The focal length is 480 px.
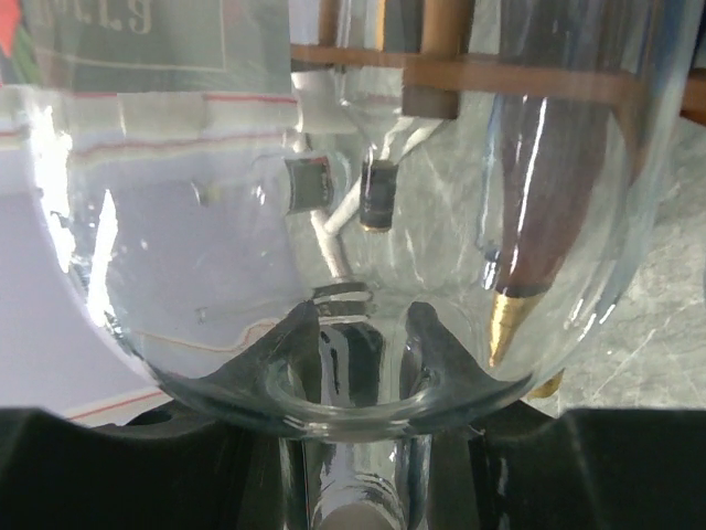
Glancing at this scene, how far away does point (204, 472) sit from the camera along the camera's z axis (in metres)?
0.06

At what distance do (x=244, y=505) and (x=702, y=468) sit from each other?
6.9 centimetres

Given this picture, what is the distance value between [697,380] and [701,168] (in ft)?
0.47

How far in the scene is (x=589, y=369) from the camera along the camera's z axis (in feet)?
1.29

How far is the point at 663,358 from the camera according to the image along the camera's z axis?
33.2cm

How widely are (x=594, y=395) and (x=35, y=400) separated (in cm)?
81.8

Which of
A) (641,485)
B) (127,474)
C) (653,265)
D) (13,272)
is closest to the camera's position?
(641,485)

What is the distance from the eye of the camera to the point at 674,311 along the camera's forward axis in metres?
0.32

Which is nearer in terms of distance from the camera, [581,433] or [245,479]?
[581,433]

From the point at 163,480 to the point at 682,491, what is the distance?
1.99 inches

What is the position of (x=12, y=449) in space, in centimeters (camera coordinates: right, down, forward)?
(-2.4, 1.3, 3.5)

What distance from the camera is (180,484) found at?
5.7 centimetres

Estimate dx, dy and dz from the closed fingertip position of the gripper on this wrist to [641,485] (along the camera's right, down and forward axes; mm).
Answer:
(15, -4, -120)

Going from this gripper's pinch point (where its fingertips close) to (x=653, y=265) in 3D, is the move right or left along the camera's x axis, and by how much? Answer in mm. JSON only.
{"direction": "right", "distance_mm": 211}

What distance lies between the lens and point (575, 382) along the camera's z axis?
0.41 m

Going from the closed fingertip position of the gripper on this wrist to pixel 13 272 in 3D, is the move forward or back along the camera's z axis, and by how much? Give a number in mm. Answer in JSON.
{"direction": "forward", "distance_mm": 637}

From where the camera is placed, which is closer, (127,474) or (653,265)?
(127,474)

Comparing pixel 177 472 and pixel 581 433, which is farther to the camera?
pixel 177 472

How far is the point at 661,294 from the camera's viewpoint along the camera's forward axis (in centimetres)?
32.4

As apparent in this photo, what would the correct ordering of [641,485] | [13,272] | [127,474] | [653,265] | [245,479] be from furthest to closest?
[13,272] → [653,265] → [245,479] → [127,474] → [641,485]

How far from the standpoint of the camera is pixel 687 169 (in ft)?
0.97

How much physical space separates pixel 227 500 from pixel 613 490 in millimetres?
59

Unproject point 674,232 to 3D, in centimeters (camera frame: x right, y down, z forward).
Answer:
(21.8, -2.2, 30.9)

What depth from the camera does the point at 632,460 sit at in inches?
1.20

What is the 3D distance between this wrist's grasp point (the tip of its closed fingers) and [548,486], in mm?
113

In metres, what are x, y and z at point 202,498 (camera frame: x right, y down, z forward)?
(-0.020, 0.031, 0.064)
